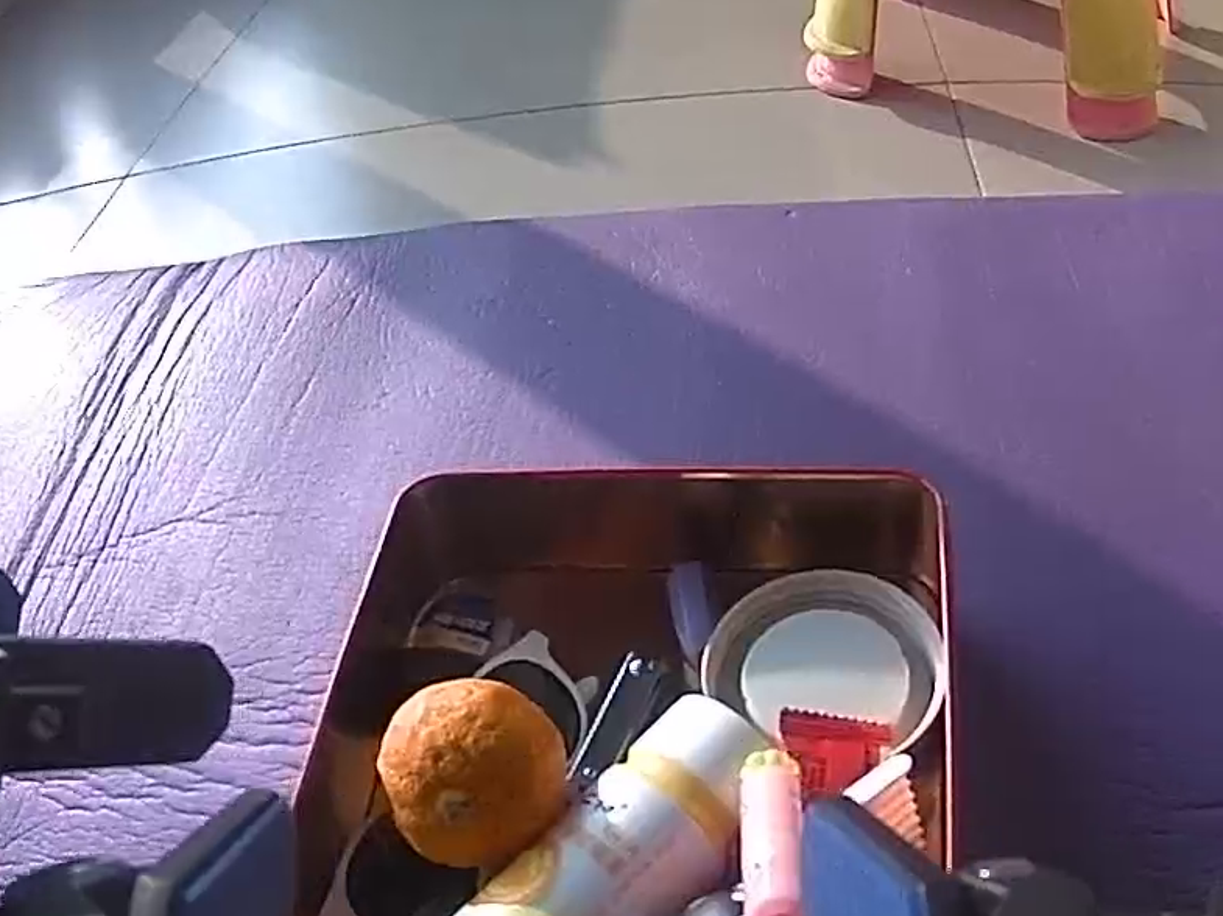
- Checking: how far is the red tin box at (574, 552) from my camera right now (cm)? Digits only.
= 42
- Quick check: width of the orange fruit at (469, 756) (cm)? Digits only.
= 5
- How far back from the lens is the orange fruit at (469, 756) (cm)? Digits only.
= 31
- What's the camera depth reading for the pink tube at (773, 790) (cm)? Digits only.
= 30
